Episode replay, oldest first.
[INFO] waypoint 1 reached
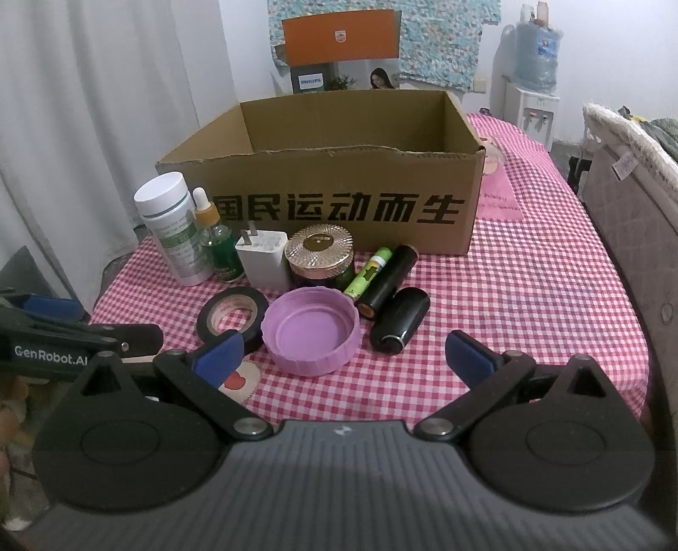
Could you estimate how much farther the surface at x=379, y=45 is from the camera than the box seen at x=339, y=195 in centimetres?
75.1 centimetres

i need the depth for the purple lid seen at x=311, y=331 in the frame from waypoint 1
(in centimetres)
24.5 centimetres

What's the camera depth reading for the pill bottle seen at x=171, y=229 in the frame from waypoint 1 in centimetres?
25.0 centimetres

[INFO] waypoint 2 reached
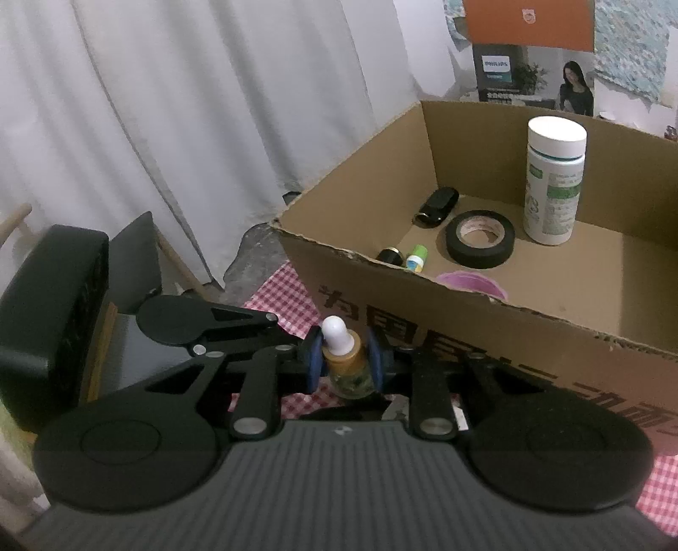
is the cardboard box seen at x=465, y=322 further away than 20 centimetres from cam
No

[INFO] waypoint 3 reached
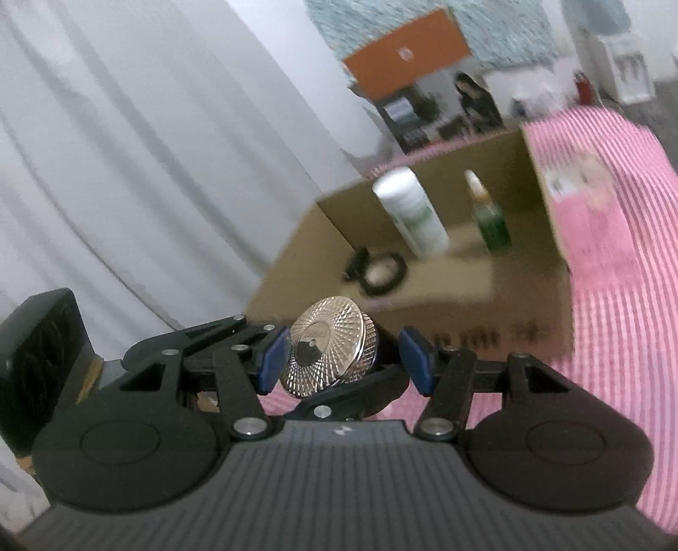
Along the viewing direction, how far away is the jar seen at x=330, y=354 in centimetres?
13.5 centimetres

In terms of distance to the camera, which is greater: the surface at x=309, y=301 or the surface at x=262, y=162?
The surface at x=262, y=162

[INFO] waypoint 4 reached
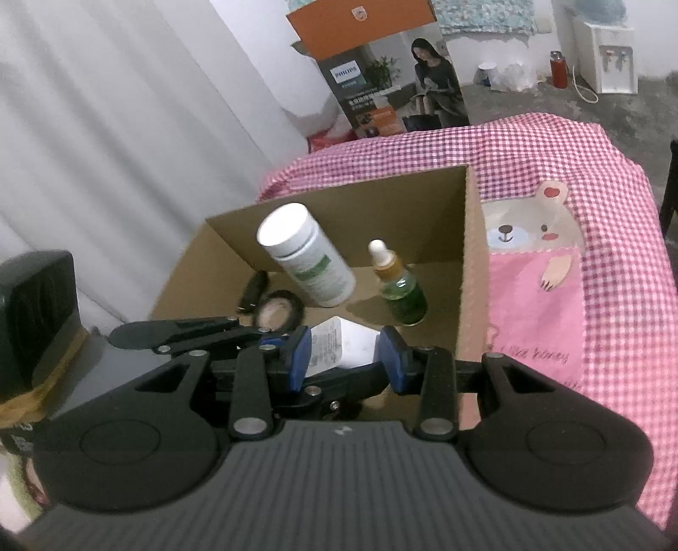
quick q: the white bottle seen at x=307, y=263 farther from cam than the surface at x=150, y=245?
No

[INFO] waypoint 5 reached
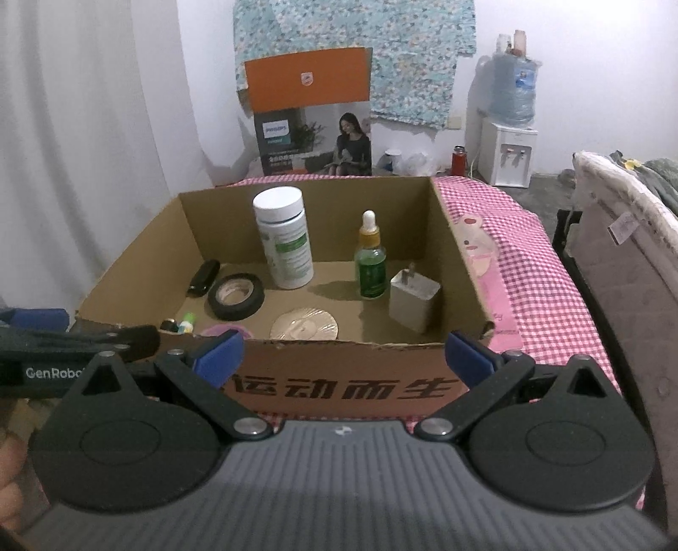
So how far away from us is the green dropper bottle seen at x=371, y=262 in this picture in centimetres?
31.1 centimetres

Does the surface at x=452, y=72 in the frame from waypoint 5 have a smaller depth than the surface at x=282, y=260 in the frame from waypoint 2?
No

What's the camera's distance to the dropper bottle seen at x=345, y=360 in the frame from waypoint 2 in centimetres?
13.1 centimetres

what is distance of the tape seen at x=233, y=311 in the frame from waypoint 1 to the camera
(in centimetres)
26.7 centimetres

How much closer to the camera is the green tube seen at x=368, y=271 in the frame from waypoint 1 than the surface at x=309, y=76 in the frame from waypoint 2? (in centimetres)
85.2 centimetres

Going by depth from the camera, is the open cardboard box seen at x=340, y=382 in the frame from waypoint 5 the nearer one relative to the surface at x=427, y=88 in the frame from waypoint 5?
Yes

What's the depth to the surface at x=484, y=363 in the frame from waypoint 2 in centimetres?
8.1 centimetres

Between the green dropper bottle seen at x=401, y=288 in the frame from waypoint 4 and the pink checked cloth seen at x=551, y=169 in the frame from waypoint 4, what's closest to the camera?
The green dropper bottle

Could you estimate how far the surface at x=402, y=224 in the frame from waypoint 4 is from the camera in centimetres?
28.4 centimetres

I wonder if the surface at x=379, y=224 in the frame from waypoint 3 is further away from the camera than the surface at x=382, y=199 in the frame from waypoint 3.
Yes

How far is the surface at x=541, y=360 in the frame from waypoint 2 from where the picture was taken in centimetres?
11.7 centimetres

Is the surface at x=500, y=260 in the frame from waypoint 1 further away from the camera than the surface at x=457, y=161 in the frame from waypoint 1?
Yes

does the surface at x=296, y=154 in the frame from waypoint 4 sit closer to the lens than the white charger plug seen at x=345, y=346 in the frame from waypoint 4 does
No

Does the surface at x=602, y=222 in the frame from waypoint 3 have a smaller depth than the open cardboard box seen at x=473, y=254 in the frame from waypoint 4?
No

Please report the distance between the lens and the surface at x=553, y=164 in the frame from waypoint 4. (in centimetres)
30.3 centimetres

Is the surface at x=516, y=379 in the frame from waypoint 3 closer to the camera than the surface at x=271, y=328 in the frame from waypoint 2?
Yes

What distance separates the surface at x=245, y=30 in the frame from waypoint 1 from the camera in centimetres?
127.4 centimetres

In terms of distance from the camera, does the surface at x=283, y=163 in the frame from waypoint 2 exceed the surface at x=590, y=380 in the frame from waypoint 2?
Yes

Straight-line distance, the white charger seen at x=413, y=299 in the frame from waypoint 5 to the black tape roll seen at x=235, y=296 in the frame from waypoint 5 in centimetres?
20.3 centimetres

